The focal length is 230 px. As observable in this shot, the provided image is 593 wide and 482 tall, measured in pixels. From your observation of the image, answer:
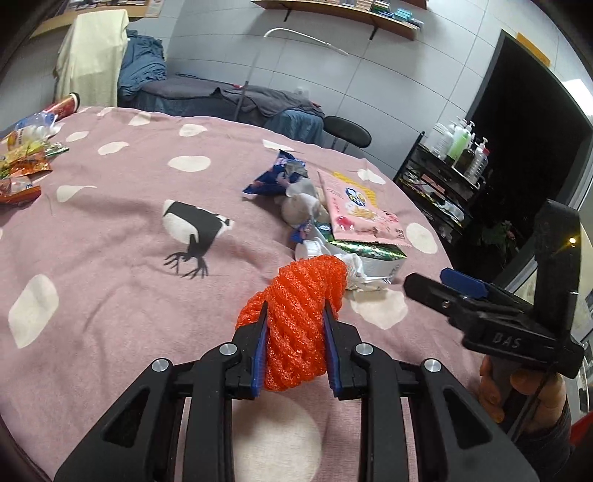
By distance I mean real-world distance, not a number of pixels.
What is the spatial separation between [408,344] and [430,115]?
140.3 cm

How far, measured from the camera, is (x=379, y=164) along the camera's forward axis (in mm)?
1318

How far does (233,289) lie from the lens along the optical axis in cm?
16.1

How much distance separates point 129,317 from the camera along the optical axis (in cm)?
11.5

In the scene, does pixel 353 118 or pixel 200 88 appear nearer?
pixel 200 88

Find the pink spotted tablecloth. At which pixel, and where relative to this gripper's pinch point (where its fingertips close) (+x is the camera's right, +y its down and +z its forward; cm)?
[122,230], offset (-15.7, -5.2, 3.0)

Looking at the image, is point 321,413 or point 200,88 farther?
point 200,88

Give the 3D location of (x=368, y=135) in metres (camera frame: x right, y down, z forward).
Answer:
(0.416, -0.672, 1.179)

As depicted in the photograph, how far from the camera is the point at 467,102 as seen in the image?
0.839 meters

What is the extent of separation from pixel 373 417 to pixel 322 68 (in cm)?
168.4

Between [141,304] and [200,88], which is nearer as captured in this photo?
[141,304]

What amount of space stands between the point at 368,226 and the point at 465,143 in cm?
96.9

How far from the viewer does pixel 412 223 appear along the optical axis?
0.349 meters

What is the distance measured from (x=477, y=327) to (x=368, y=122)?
145.6 centimetres

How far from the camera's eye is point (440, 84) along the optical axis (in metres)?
0.872

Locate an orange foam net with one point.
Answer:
(300, 319)

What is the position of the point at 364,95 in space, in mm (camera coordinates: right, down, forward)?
(419, -959, 1146)

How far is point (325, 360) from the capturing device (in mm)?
92

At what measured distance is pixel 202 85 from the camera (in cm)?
104.8
